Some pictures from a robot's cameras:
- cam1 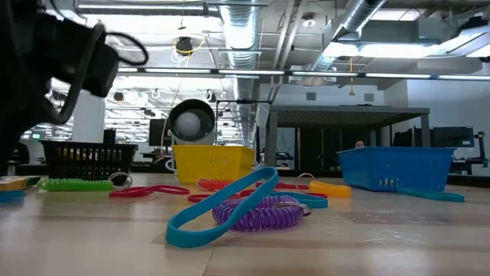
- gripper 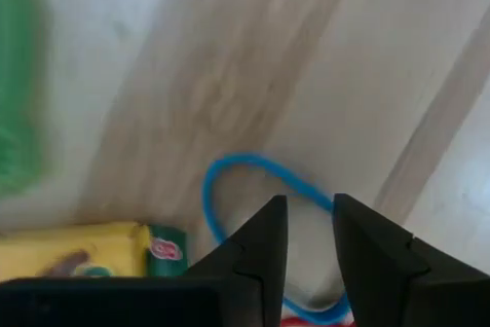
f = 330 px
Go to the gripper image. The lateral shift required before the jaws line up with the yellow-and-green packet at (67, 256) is 3.0 inches to the left.
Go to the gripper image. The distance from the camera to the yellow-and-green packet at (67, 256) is 3.9 inches.
